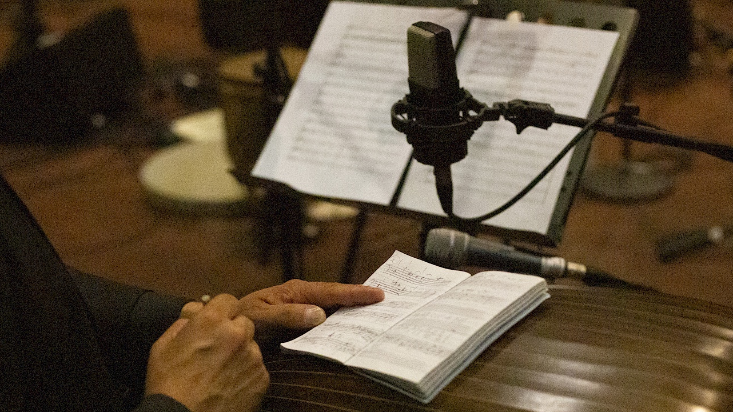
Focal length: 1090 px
- Tell me the actual length of the open music book seen at (422, 323).
- Roughly 23.0 cm at its longest.
- Estimate how far from the lens the open music book seen at (422, 323) is.
- Around 93.8 cm.
